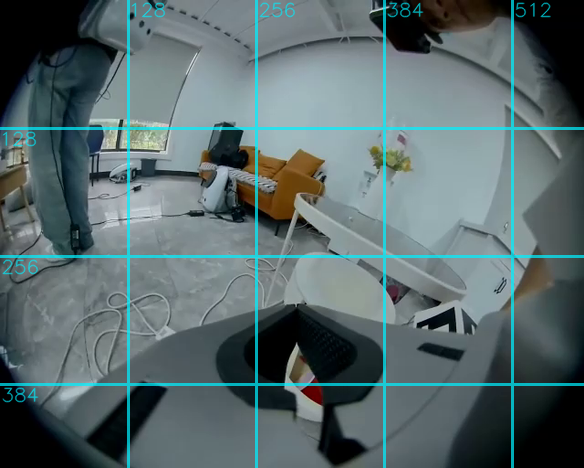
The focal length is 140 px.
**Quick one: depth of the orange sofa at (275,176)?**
1.48 m

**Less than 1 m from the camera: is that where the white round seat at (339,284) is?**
yes

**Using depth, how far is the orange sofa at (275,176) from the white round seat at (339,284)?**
1.33 m

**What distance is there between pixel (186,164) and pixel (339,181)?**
2.71 m

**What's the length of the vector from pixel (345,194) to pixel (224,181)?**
1.16 m

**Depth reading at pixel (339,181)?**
1.35 m

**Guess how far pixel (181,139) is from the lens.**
1.75 m

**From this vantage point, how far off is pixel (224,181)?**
1.06 m

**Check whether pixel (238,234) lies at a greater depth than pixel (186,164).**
no

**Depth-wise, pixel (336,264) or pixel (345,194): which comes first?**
pixel (336,264)

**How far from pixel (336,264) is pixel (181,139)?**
3.07 m

